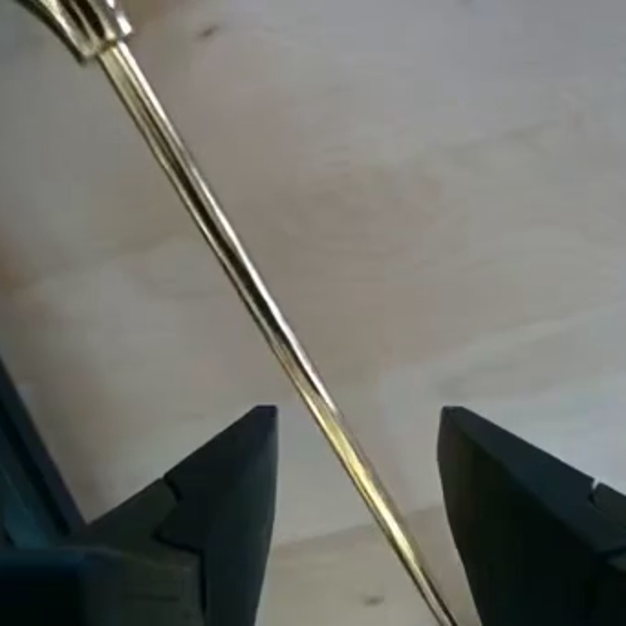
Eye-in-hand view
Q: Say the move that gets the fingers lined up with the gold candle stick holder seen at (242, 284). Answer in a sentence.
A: That's 0.025 metres to the left and 0.016 metres up.
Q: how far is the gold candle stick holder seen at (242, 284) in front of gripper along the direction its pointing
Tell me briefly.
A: Estimated 0.042 metres.
